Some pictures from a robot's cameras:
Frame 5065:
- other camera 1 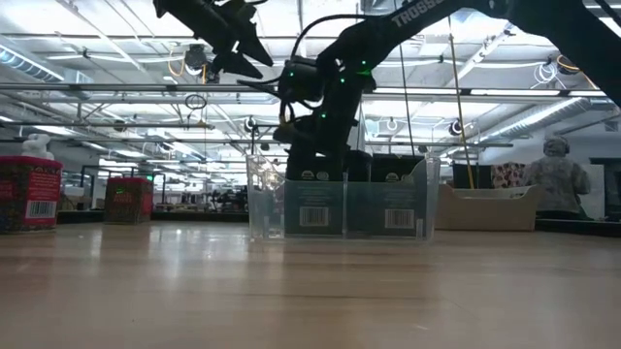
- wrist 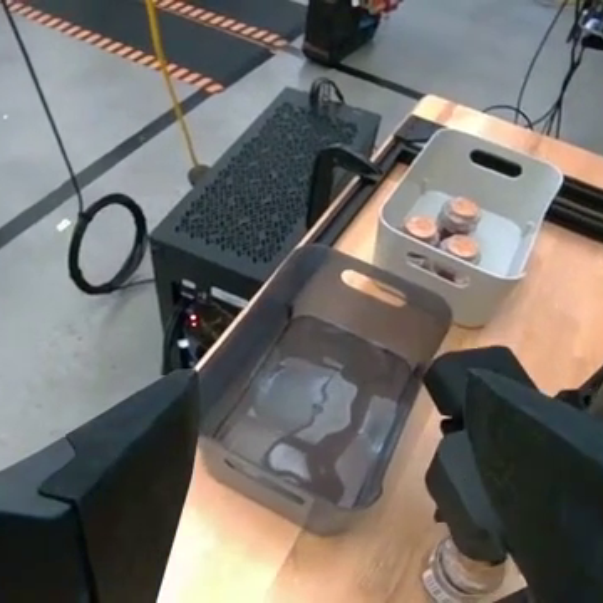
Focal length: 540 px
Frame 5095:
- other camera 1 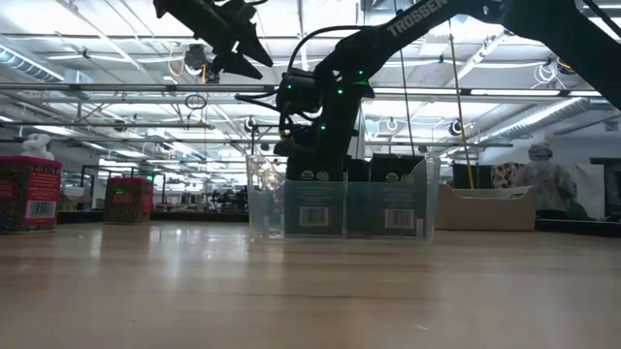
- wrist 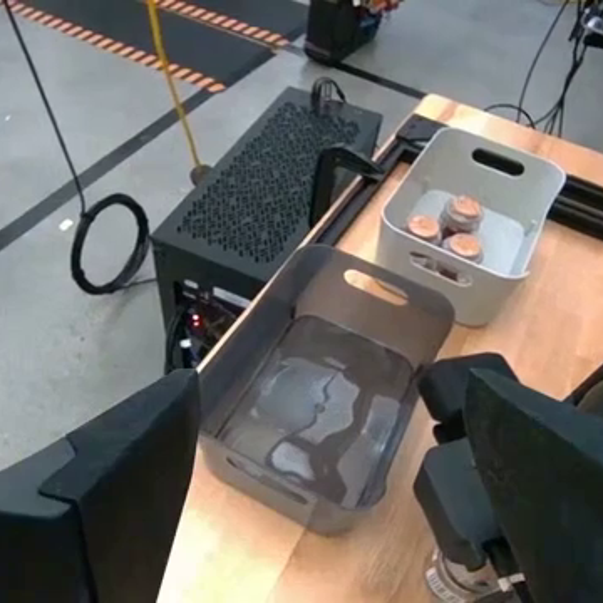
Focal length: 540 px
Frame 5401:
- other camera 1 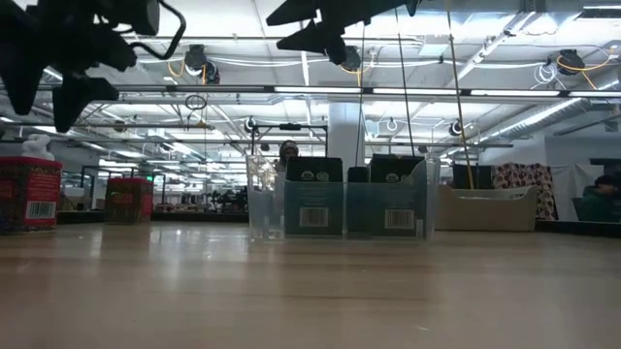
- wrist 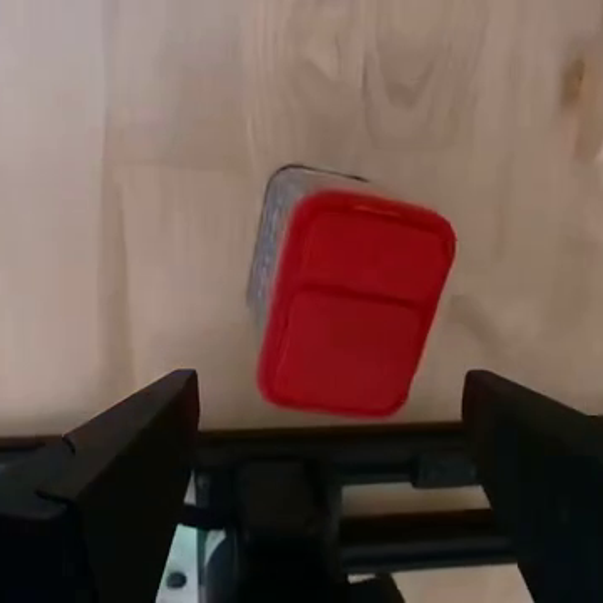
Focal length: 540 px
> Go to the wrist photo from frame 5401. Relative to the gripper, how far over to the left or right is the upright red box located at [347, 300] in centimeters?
right: 0.7 centimetres
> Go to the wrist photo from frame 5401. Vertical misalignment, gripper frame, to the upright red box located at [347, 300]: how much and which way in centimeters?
up: 0.8 centimetres
